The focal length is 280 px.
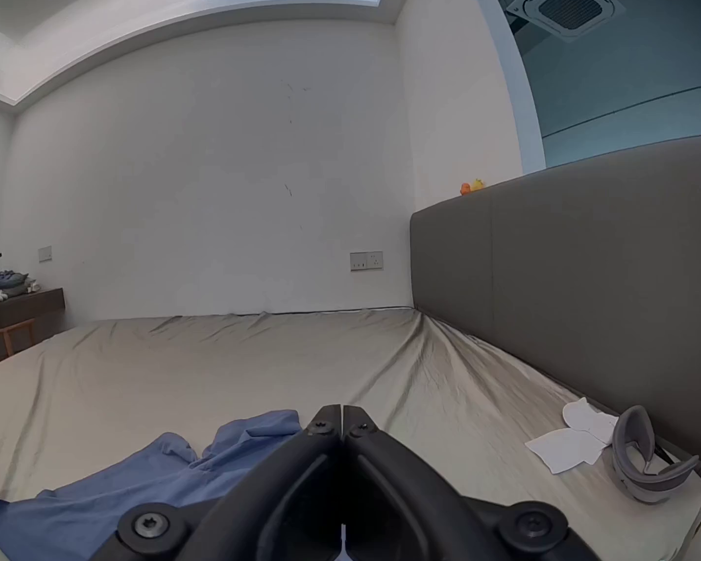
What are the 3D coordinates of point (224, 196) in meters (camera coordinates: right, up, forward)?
(-0.652, 0.445, 1.314)

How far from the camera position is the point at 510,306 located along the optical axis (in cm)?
68.0

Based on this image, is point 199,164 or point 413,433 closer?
point 413,433

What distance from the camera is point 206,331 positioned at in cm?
108.9

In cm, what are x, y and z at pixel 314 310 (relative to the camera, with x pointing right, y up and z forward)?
(-19.1, -15.8, 145.4)

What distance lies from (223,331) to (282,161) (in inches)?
35.26

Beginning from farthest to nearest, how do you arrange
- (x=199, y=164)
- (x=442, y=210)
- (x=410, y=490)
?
(x=199, y=164), (x=442, y=210), (x=410, y=490)

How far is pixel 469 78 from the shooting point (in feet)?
2.630

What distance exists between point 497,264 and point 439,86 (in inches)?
34.64

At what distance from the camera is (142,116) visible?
1.164 m

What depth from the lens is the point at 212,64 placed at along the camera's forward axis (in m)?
1.201

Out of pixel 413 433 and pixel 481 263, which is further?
pixel 481 263

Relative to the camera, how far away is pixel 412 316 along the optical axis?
1.250 meters

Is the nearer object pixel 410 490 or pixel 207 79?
pixel 410 490

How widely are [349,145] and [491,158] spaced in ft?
2.698

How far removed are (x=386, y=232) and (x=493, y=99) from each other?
871 mm

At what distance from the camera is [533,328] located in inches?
23.09

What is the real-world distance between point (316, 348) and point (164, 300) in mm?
1016

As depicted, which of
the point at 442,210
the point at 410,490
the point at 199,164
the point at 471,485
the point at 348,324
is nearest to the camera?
the point at 410,490

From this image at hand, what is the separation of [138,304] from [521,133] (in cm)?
192.0

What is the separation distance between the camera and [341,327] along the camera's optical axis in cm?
112.2

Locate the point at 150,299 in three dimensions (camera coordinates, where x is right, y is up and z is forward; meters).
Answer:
(-1.125, -0.095, 1.297)

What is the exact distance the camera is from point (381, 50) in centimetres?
134.7
